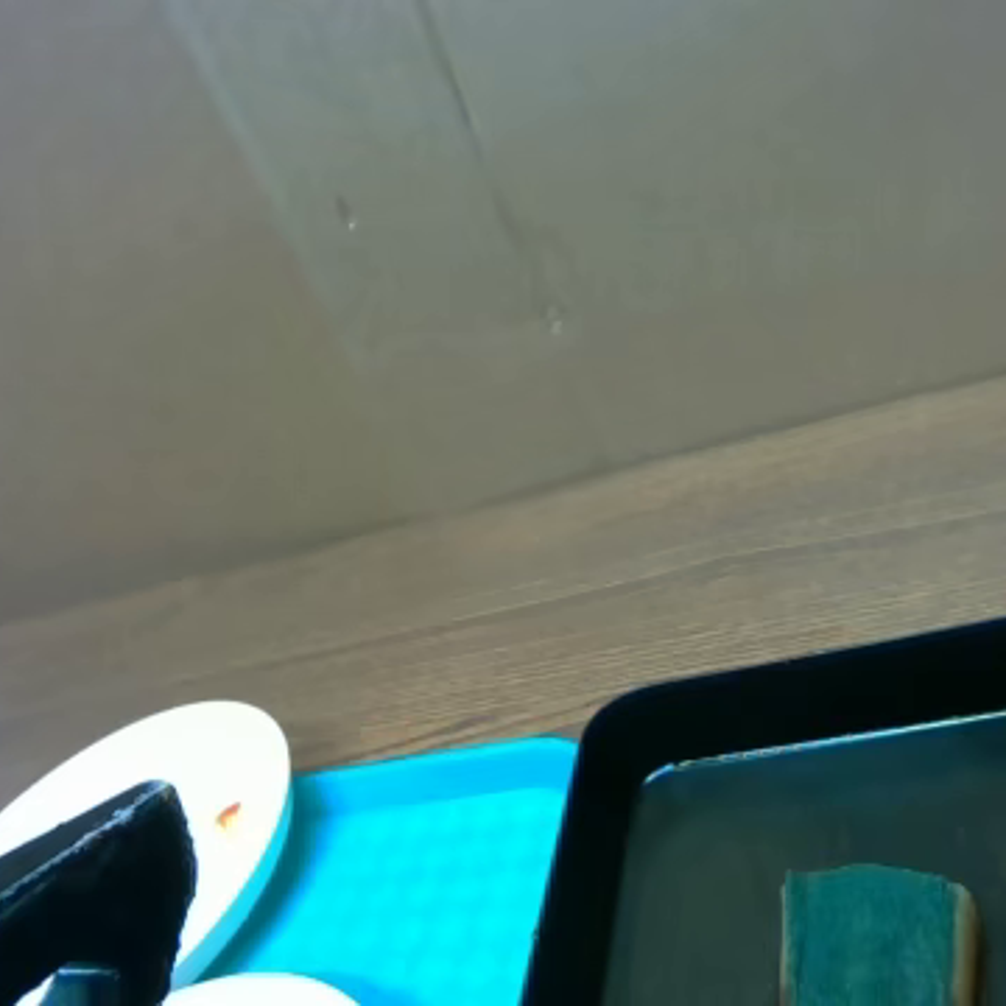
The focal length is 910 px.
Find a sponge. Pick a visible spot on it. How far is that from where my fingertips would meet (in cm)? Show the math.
Where the fingertips would meet: pixel (619, 832), depth ≈ 9.5 cm
Sponge: pixel (878, 931), depth ≈ 24.0 cm
Forward = object depth - fingertip depth = 24.0 - 9.5 = 14.5 cm
Right of the fingertips ≈ 6.9 cm
Down from the fingertips ≈ 8.0 cm
Straight-line distance = sqrt(forward^2 + right^2 + down^2) = sqrt(14.5^2 + 6.9^2 + 8.0^2) = 17.9 cm
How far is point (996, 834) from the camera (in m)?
0.28
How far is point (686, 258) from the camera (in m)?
0.57
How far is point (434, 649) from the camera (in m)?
0.52
